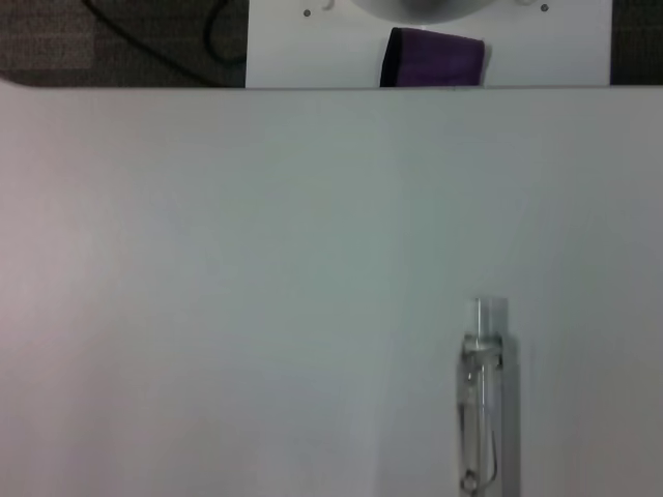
The photo places pixel <48, 171> at a depth of 21.6 cm.
Between the pen at <484, 399> and pixel <455, 16>, the distance is 56.2 cm.
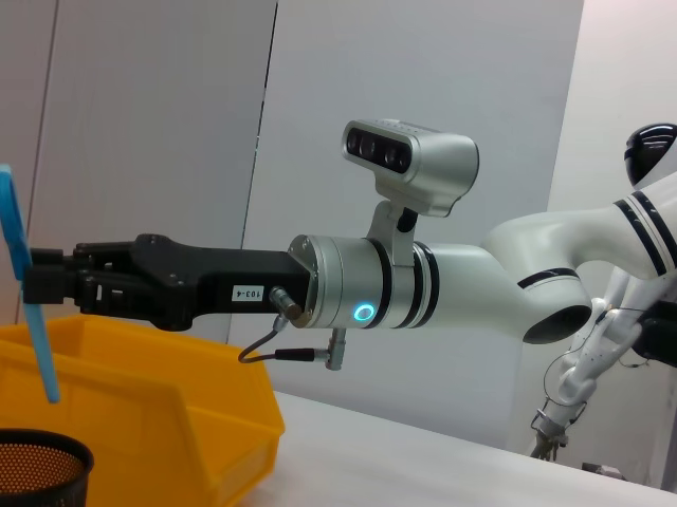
The photo places pixel <270, 432> at a depth of 54.7 cm.
Between pixel <270, 432> and pixel <427, 410>, the distance is 35.5 cm.
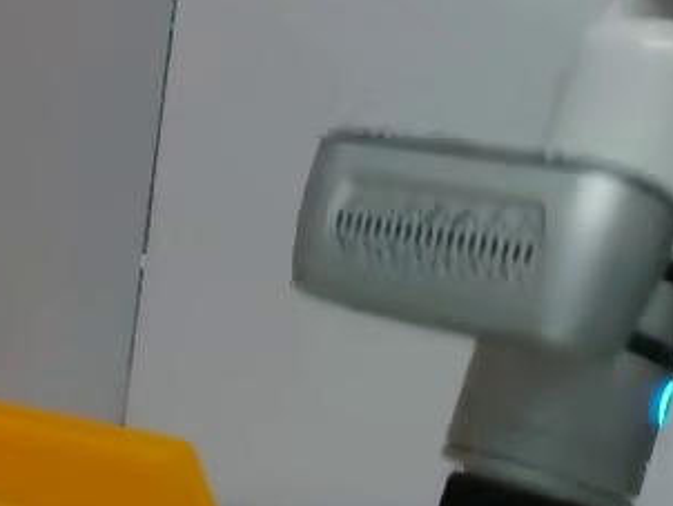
The photo places pixel <486, 94> at a depth of 85.2 cm.
Between pixel <411, 23> and pixel <486, 94>, the distance is 6.7 cm.
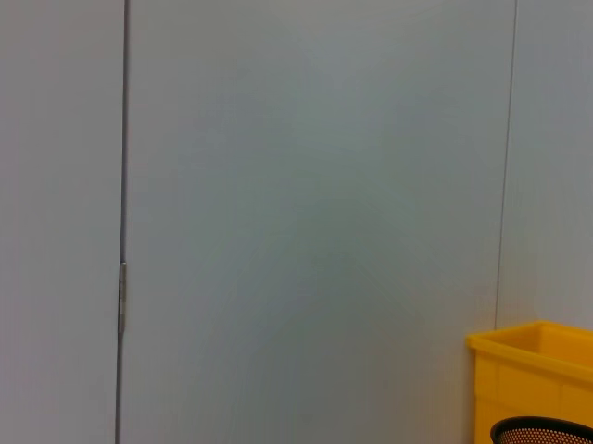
The photo places the yellow can at <537, 370> at a depth of 51.0 cm.
Between pixel <51, 239> and pixel <372, 75>, the distance is 28.4 cm.
